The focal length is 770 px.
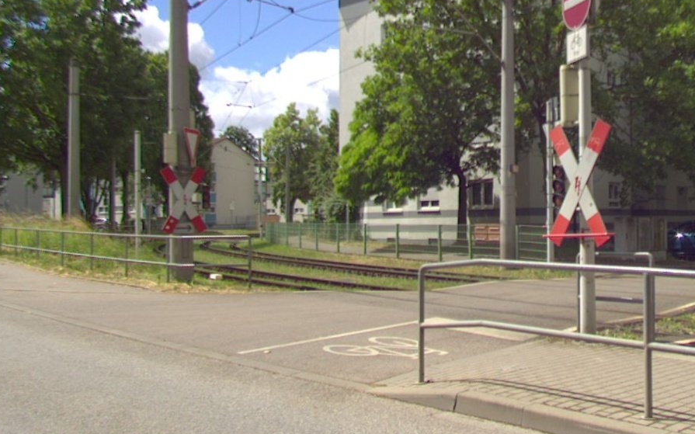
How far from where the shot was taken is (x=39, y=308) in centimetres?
1266

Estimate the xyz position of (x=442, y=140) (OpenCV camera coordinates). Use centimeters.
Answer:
(314, -243, 2516)

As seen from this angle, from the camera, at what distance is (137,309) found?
1237 centimetres

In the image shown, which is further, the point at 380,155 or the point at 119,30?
the point at 119,30

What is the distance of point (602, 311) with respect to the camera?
35.1 ft

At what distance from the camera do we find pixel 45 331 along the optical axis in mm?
10450

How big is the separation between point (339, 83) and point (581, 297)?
31.4 meters

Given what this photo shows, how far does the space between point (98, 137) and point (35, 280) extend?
25.7 meters

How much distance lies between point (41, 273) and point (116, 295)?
20.0 feet

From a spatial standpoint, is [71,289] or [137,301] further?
[71,289]

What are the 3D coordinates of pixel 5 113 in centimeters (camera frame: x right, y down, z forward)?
(-1510, -457, 3810)

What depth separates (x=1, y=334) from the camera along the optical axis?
1032 cm

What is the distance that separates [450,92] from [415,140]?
3230 millimetres

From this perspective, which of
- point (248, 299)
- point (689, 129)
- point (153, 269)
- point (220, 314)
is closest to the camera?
point (220, 314)

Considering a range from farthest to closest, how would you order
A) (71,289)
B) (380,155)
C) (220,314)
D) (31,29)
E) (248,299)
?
(31,29) > (380,155) > (71,289) > (248,299) > (220,314)

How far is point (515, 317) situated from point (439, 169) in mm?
17503

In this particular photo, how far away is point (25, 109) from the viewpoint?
41.4 metres

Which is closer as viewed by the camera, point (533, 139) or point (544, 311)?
point (544, 311)

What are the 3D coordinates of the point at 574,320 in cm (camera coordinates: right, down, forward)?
(286, 128, 947)

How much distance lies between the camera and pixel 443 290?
14209mm

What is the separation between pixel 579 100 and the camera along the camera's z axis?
21.0 m

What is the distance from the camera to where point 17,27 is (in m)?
37.9

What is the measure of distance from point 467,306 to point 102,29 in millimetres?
35871
